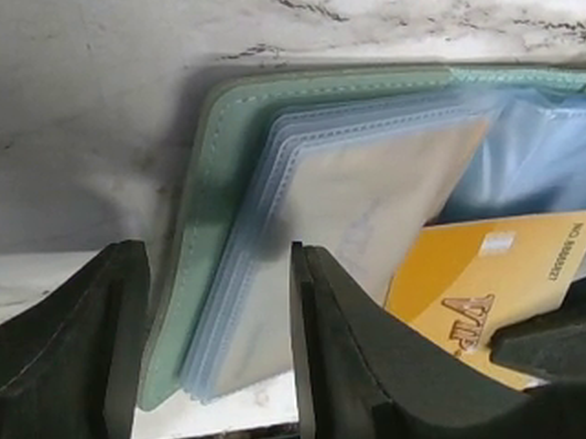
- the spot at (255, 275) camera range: 15.8 cm
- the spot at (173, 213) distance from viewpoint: 15.5 cm
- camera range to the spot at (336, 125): 13.7 cm
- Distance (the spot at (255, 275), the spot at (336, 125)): 4.0 cm
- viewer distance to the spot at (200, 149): 13.7 cm
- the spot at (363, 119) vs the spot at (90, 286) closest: The spot at (90, 286)
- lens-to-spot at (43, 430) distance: 7.4 cm
